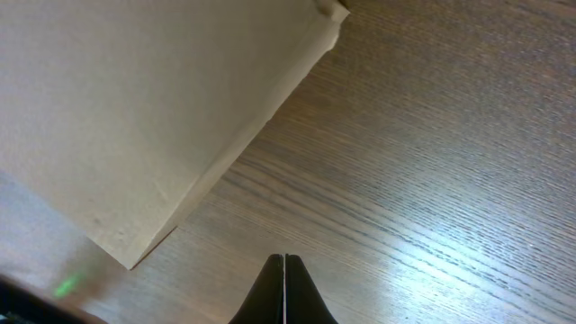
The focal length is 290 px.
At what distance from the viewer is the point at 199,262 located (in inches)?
10.88

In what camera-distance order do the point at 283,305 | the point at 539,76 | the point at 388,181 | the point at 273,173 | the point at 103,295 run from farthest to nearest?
the point at 103,295, the point at 273,173, the point at 388,181, the point at 539,76, the point at 283,305

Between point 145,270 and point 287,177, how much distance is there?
0.663 ft

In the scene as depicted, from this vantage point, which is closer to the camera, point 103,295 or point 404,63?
point 404,63

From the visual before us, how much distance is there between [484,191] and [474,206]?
0.012m

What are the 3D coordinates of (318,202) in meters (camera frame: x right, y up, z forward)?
(0.024, -0.030, 0.214)

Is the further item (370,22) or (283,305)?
(370,22)

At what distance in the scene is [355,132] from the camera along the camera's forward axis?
18.6cm

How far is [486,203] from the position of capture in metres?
0.182

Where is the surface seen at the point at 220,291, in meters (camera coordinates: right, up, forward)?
(-0.063, -0.128, 0.286)

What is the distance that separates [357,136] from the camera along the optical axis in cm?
18.6

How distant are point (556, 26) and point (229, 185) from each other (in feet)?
0.698

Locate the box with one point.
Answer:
[135, 99]

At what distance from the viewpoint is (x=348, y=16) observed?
0.160 m

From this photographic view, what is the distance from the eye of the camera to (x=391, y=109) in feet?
0.571

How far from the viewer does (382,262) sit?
221 mm

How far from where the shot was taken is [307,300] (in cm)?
6.4

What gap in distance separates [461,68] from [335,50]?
0.069 m
